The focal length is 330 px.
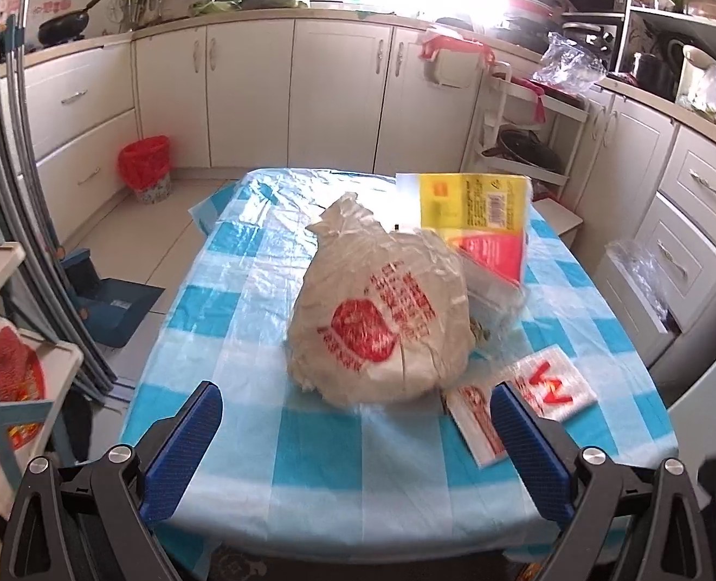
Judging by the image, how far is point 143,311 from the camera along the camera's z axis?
790 mm

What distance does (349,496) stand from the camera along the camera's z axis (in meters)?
0.18

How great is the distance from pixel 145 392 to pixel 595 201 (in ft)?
4.16

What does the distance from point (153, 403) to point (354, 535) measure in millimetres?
164

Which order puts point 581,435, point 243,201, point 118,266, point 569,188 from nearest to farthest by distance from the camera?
point 581,435, point 243,201, point 118,266, point 569,188

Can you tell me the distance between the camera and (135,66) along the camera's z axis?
3.199ft

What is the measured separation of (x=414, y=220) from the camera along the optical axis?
0.33 meters

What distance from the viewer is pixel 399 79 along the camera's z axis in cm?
109.1

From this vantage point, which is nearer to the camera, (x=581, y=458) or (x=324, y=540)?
(x=581, y=458)

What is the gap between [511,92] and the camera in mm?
872

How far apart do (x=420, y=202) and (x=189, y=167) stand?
1.41 meters

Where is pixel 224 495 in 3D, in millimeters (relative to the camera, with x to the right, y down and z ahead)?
(-80, 124, 162)

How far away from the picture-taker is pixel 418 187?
12.41 inches

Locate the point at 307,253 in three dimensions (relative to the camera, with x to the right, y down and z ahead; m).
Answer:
(-0.055, -0.040, 0.358)

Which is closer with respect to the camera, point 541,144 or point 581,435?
point 581,435

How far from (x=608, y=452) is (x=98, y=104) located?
5.431ft

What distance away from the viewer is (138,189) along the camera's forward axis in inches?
45.38

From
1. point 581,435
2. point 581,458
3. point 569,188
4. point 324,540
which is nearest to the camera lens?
point 581,458

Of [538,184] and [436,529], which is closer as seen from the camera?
[436,529]

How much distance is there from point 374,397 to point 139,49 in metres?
1.63

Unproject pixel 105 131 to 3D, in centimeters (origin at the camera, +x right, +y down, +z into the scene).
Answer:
(-102.1, -64.7, 95.1)

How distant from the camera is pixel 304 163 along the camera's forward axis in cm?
135.7

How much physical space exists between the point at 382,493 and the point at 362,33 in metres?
1.34
